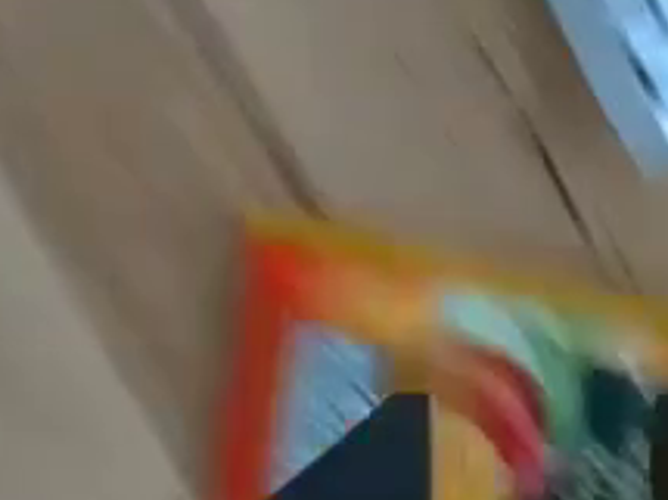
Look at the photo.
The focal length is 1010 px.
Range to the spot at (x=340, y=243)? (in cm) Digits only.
14.3
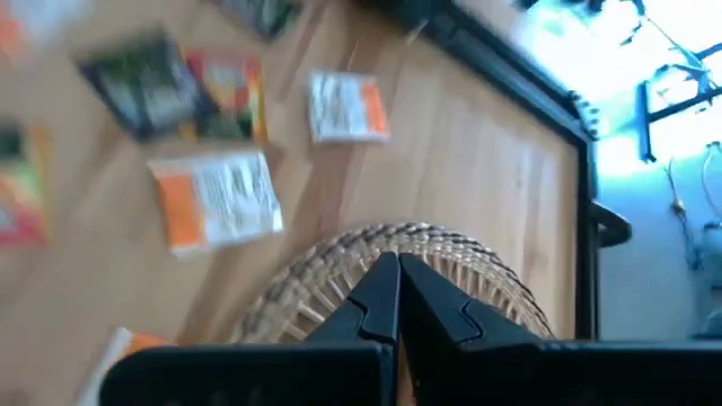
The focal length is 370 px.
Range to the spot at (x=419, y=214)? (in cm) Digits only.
35.9
